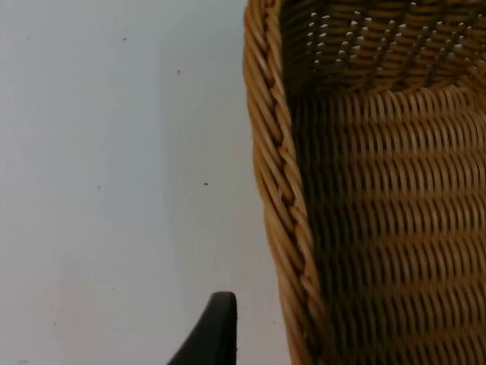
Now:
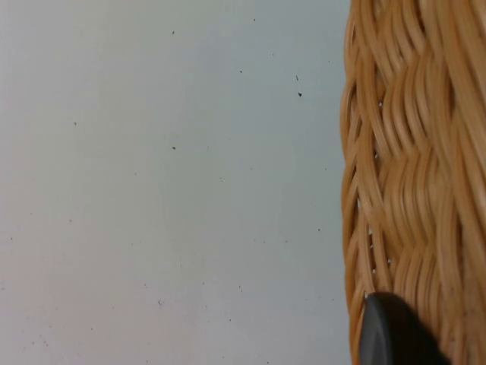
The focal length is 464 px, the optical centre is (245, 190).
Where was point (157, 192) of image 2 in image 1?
[208, 233]
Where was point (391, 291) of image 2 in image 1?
moved
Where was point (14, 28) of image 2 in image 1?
[27, 110]
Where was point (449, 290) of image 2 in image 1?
moved
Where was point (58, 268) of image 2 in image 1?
[123, 341]
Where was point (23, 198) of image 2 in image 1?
[72, 275]
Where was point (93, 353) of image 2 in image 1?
out of view
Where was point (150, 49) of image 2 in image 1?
[165, 91]
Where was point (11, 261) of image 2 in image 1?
[73, 344]
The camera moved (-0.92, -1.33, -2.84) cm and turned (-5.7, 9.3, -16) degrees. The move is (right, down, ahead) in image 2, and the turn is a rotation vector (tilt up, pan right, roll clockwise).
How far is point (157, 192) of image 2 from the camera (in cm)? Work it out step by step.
Same point in image 1: (208, 233)
Lens distortion: small
With the camera's turn undone = (208, 233) rotated by (5.7, -9.3, 16) degrees = (127, 165)
Shift in x = 127 - 157 = -30 px
Pixels from centre = 127 - 245 = -118 px
Depth = (focal length * move right - pixels from centre * move ahead) / shift = (464 * (-0.92) - (-118) * (-2.84)) / (-30) = (-426.88 - 335.12) / (-30) = -762 / (-30) = 25.4 cm
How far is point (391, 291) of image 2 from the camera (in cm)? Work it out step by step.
Same point in image 1: it moved, so can't triangulate
Depth by eye ≈ 11.3 cm
